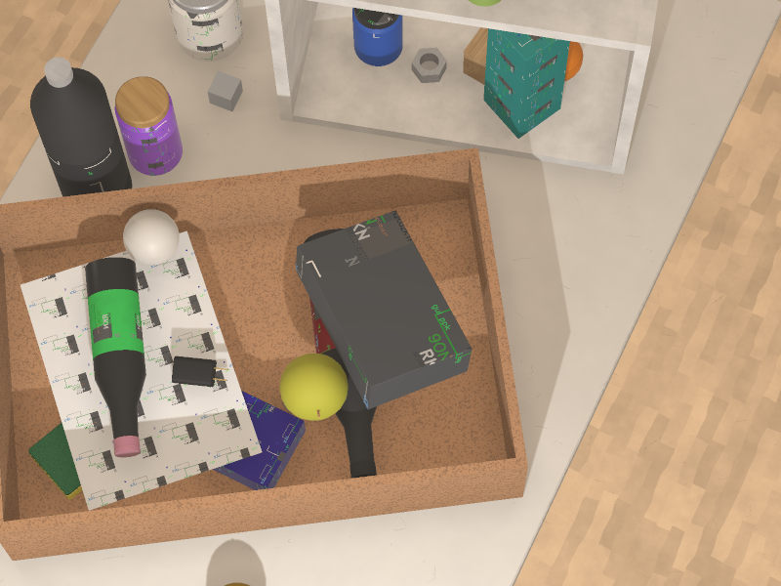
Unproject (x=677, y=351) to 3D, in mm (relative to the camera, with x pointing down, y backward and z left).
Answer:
(89, -3211, -437)

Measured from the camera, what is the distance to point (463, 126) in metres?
2.634

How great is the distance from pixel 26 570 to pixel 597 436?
1033 millimetres

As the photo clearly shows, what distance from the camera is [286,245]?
2.590 meters

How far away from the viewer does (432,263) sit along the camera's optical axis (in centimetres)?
257.9

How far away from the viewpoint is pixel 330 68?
266.6 centimetres

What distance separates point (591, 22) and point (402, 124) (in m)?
0.379

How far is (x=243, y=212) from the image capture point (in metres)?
2.566

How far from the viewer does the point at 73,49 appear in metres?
3.418

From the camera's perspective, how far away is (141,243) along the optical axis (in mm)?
2480

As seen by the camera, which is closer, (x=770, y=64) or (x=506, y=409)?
(x=506, y=409)

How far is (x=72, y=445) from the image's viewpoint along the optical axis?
2.451 m

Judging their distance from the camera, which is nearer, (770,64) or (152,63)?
(152,63)

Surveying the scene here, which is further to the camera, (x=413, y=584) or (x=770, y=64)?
(x=770, y=64)

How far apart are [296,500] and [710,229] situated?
1.150m

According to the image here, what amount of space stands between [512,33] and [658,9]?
33.8 centimetres

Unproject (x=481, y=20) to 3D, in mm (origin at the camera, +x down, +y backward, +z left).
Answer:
(-302, -2336, -101)
